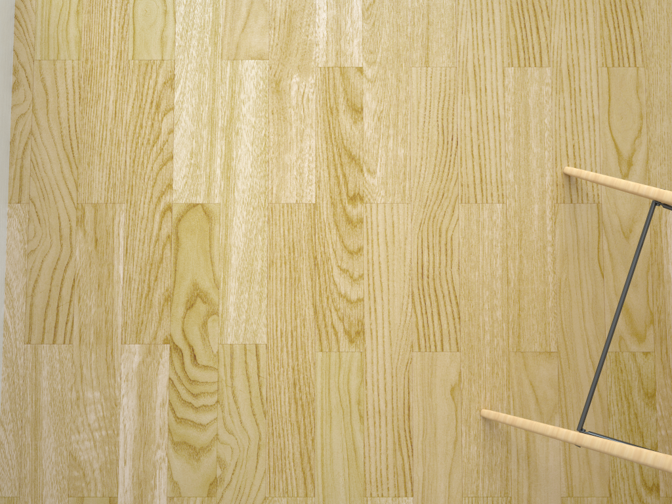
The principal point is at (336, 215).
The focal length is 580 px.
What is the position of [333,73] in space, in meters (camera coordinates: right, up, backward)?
(0.00, 0.23, -0.94)

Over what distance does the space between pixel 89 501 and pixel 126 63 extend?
690mm

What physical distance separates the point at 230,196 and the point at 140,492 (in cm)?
48

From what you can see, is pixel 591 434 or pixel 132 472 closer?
pixel 591 434

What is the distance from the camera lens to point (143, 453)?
35.5 inches

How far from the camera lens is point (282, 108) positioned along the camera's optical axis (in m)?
0.94

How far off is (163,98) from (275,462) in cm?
60

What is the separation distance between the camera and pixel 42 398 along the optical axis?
0.91 meters

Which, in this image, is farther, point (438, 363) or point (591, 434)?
point (438, 363)

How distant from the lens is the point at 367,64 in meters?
0.94

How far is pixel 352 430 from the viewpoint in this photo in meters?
0.90

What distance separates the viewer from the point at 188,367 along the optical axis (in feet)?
2.99

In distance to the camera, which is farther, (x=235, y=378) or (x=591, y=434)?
(x=235, y=378)

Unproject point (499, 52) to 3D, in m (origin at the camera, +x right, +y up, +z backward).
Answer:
(0.26, 0.26, -0.94)

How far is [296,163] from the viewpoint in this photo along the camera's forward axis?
3.05 ft

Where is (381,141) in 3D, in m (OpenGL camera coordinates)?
(0.07, 0.12, -0.93)

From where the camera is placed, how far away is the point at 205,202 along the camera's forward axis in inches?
36.5

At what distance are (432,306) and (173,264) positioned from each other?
415 mm

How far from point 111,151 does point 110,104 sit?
0.25ft

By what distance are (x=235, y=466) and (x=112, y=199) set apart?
1.51 feet

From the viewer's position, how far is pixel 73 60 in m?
0.94
